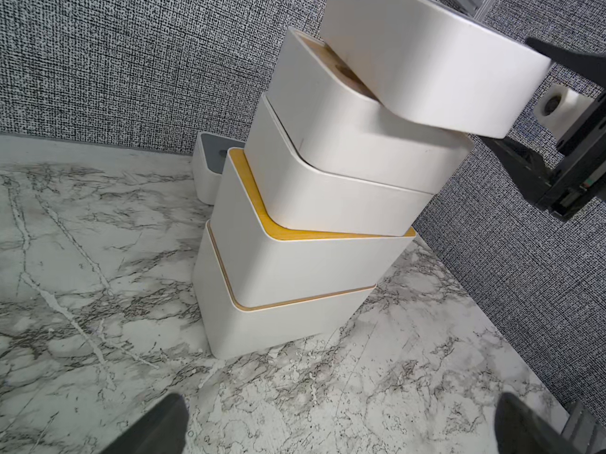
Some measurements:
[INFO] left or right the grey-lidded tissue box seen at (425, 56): right
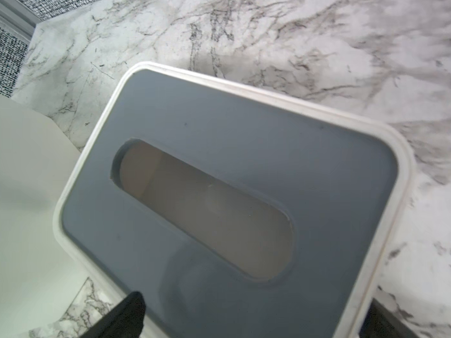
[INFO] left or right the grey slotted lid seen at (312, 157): right
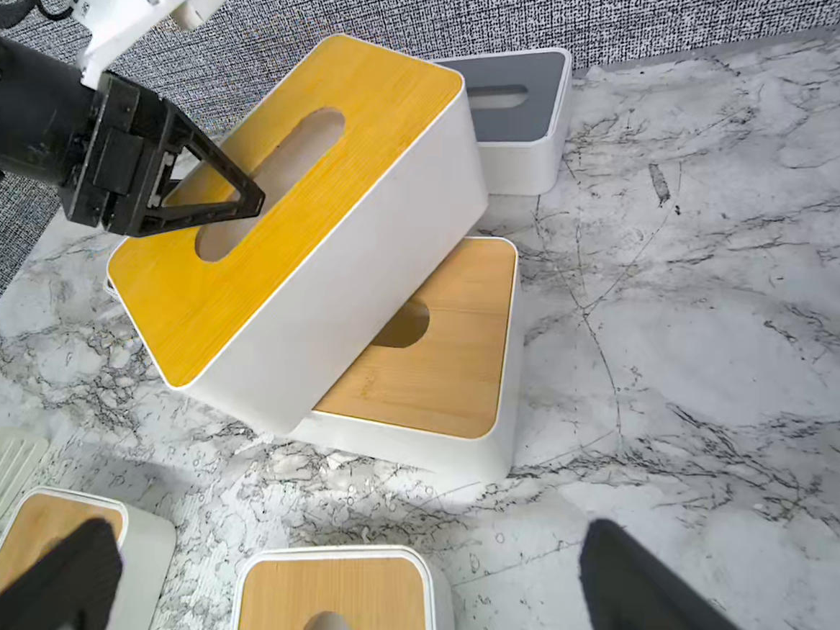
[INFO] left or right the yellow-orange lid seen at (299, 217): left
